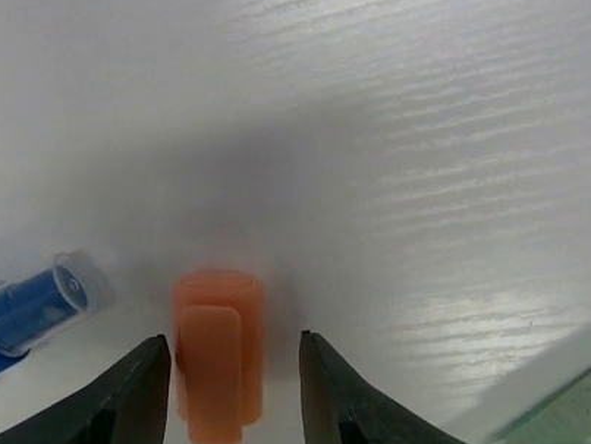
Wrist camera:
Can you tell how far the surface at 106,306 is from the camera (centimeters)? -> About 16 cm.
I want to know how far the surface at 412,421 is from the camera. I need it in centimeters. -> About 9 cm.
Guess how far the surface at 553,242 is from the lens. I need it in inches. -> About 6 in.
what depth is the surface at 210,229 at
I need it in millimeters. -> About 151 mm.
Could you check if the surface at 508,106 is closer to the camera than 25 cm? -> Yes.
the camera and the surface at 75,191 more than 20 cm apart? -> No.
